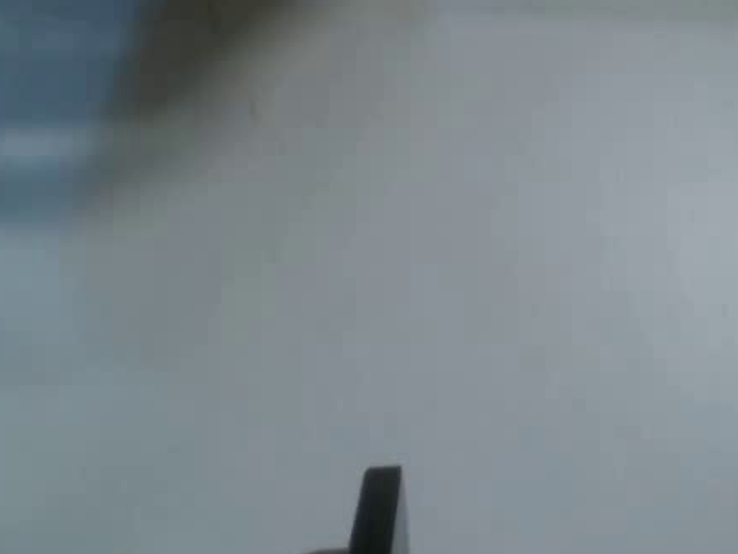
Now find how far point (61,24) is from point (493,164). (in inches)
6.4 inches
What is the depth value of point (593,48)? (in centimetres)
37.0 centimetres
